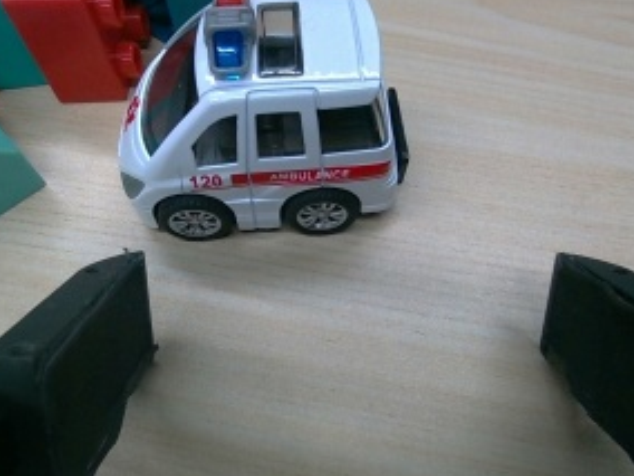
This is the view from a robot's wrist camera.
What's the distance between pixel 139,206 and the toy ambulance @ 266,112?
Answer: ~3.7cm
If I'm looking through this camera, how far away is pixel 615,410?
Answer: ~7.3cm
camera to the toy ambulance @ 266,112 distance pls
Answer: ~8.8cm
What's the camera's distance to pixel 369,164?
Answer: ~9.8cm
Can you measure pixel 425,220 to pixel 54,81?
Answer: ~10.4cm
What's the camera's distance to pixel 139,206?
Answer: ~10.4cm
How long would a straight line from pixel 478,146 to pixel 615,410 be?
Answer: ~7.5cm
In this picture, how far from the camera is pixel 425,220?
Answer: ~11.8cm
